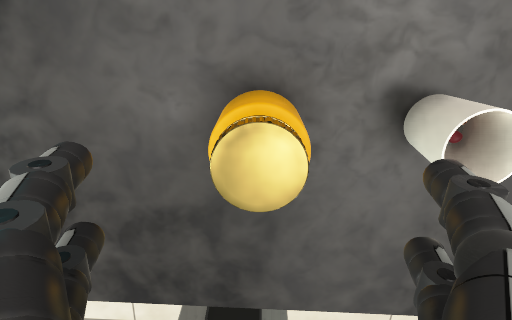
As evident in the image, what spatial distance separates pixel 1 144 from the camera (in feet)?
1.14

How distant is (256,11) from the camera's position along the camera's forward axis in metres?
0.29

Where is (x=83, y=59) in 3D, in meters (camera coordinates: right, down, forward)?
(-0.170, -0.099, 0.313)

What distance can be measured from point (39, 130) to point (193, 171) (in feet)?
0.56

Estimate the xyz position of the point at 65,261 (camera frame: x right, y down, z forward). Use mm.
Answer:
(-68, 36, 113)

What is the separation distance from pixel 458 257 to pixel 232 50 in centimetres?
27.4

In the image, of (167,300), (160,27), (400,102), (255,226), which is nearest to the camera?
(160,27)

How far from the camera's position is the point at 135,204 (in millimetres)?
373

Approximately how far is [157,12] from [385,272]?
0.40 meters

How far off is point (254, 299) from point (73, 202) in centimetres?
36.6

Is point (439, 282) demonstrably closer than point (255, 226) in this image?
Yes

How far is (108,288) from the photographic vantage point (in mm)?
422

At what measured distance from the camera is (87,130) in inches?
13.40

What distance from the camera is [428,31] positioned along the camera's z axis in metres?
0.30

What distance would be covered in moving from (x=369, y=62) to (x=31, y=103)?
0.35 m

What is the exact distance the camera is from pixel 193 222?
15.02 inches

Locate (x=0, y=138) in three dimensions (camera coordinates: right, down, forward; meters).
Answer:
(-0.279, -0.023, 0.345)

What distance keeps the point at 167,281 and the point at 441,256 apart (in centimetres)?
36.7

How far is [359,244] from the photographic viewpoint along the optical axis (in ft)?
1.28

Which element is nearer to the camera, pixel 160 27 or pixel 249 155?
pixel 249 155

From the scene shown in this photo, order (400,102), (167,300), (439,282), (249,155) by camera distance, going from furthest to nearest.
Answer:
1. (167,300)
2. (400,102)
3. (249,155)
4. (439,282)

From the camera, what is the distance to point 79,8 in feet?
0.97

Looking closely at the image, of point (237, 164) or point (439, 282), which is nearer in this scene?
point (439, 282)
